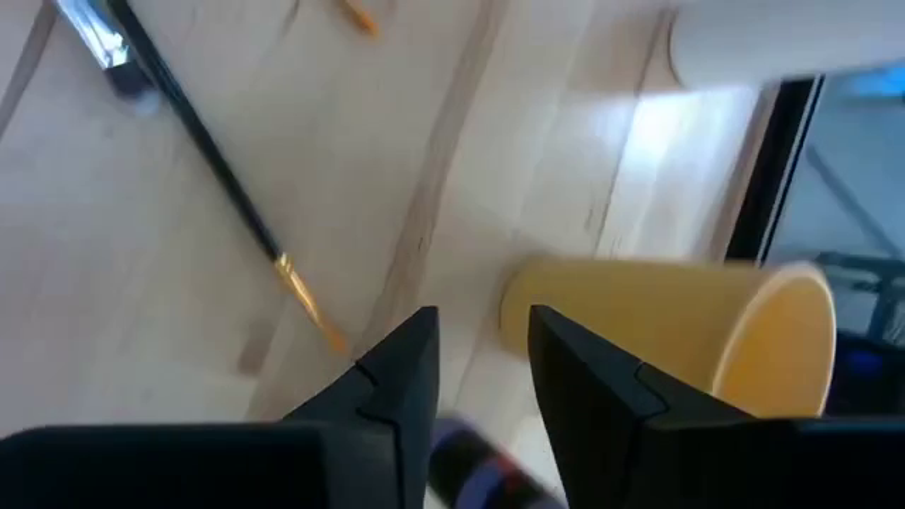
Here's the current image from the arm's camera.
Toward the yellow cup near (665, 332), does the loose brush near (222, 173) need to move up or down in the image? down
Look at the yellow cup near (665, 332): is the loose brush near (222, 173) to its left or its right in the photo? left
